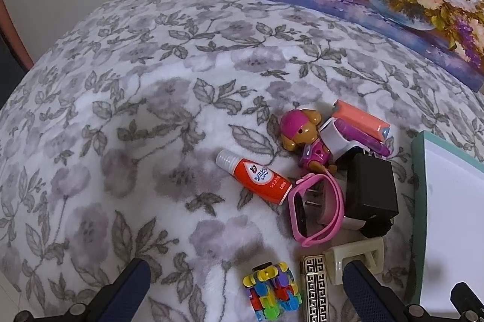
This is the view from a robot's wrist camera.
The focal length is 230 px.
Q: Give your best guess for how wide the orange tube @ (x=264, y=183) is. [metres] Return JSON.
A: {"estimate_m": 0.024}
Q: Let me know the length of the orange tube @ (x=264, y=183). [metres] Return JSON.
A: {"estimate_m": 0.075}
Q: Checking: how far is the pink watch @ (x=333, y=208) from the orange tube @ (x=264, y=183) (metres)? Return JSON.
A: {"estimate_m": 0.064}
